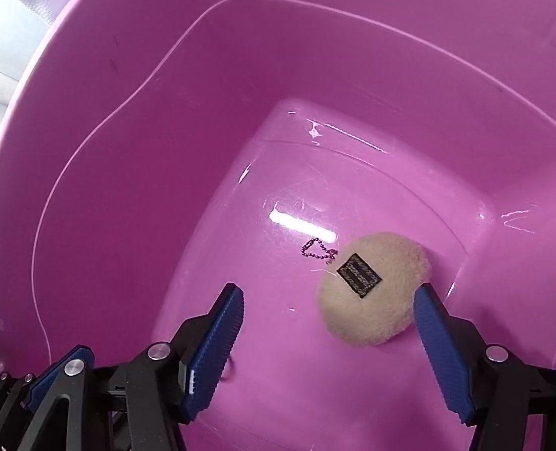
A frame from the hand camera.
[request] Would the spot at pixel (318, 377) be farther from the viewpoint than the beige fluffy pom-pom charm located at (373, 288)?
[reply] Yep.
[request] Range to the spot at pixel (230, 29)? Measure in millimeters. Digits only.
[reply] 156
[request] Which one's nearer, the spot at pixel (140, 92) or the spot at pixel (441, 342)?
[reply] spot at pixel (441, 342)
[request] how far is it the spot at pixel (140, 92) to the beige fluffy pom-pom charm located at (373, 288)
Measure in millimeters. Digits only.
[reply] 169
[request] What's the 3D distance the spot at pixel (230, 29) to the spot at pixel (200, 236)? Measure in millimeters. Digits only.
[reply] 166
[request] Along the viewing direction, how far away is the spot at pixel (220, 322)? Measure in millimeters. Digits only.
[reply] 97
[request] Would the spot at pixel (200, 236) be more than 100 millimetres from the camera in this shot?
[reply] Yep.
